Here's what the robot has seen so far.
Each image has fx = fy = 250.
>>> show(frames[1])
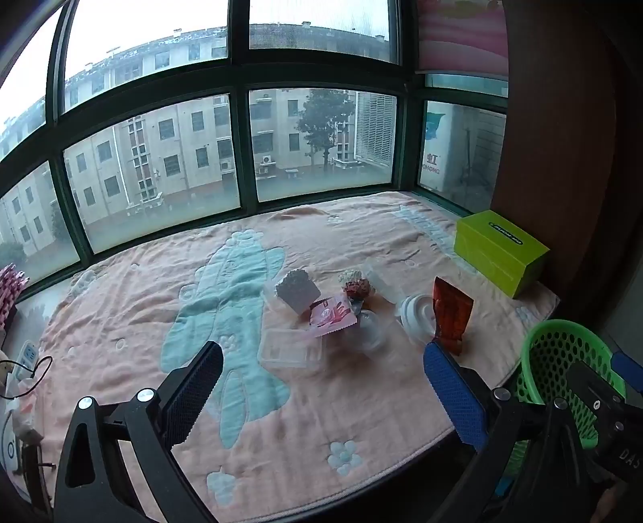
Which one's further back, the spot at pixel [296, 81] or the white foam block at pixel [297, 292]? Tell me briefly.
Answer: The spot at pixel [296, 81].
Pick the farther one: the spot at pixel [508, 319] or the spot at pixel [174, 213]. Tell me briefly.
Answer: the spot at pixel [174, 213]
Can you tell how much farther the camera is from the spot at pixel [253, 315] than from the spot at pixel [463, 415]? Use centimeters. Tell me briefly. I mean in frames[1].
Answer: 33.5 cm, approximately.
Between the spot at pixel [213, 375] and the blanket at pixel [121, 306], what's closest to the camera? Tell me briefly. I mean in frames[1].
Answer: The spot at pixel [213, 375] is nearer.
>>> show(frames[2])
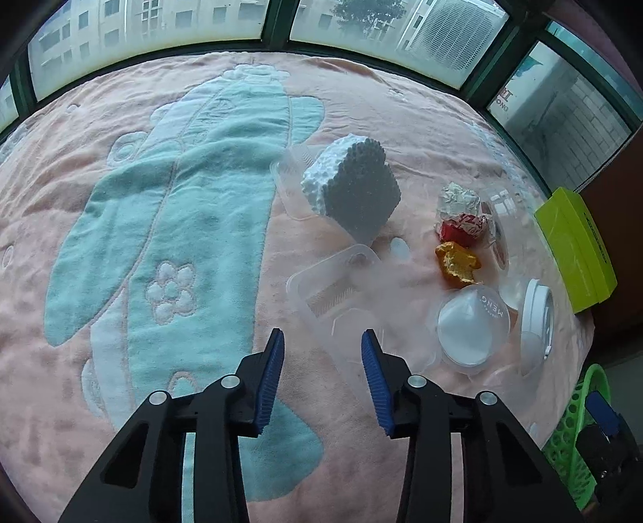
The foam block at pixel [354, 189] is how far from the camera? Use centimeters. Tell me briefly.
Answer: 14.2 cm from the camera.
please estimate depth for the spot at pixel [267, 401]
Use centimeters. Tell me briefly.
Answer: The spot at pixel [267, 401] sits about 7.8 cm away.
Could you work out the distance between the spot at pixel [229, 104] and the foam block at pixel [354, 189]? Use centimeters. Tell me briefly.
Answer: It comes to 20.6 cm.
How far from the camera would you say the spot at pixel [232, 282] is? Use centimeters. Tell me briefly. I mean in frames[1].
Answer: Depth: 47.6 cm.
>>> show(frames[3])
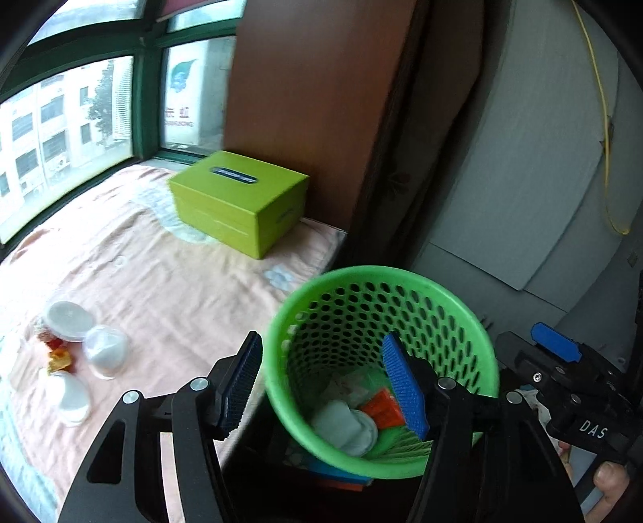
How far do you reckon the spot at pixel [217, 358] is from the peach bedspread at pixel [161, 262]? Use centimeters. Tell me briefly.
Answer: Straight line: 19.3 cm.
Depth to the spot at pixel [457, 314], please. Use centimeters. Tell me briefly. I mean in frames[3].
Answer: It's 30.1 cm away.
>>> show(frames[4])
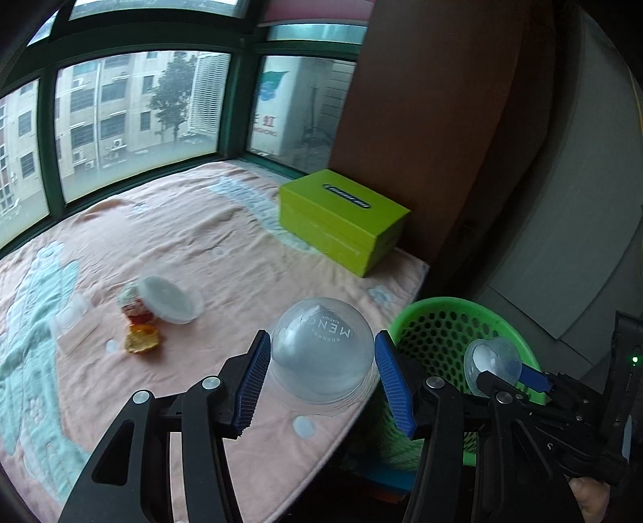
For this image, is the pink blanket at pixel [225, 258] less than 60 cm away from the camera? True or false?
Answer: true
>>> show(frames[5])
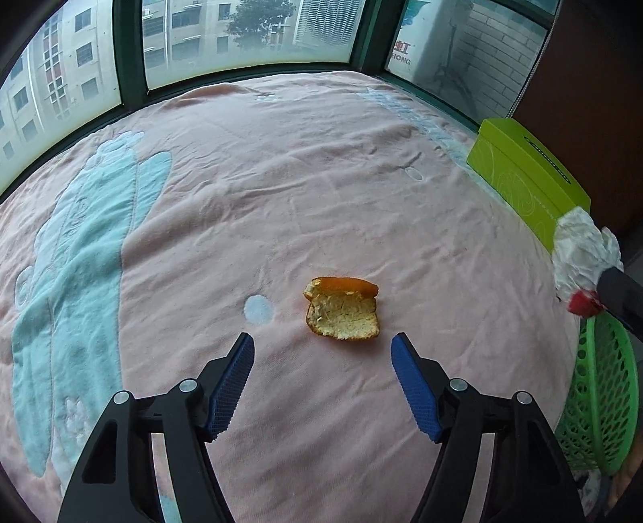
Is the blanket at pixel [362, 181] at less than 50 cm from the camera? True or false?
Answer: true
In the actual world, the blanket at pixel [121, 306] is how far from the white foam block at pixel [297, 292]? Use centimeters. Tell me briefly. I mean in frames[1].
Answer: Just about 40.0 cm.
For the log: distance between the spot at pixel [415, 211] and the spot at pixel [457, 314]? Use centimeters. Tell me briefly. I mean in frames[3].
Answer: They're about 50.8 cm apart.
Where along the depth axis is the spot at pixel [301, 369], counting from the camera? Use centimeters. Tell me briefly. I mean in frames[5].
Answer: 13.6 cm.
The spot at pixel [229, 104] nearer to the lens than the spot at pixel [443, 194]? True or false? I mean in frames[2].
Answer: false
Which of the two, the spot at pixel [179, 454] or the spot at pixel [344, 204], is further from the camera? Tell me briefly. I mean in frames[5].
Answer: The spot at pixel [344, 204] is further.
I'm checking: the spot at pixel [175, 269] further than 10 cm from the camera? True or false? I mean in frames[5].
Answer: true
